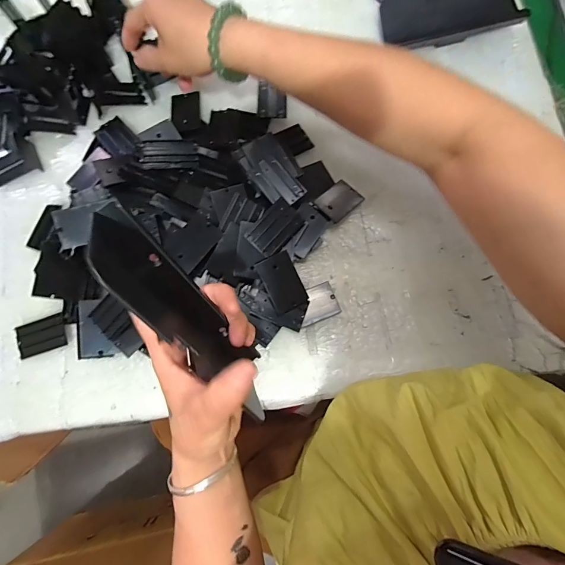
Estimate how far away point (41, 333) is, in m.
0.367
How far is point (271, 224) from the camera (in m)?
0.353
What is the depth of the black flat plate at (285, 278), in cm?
35.6
